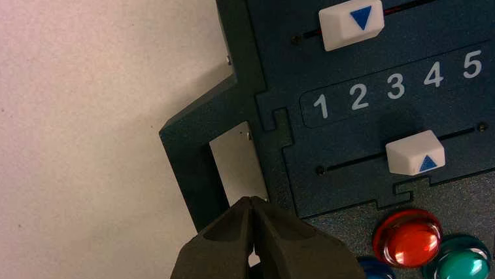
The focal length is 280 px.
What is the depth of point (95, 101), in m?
0.19
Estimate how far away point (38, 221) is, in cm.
22.6
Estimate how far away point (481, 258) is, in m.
0.14
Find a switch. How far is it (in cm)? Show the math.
Location: (415, 152)
Edges: (409, 136), (421, 173)
Size in pixels = √((421 − 409)² + (173 − 136)²) = 39 px
Physical size ≈ 1.5 cm
Depth = focal length × physical size ÷ size in pixels = 280 × 1.5 ÷ 39 = 10.8 cm
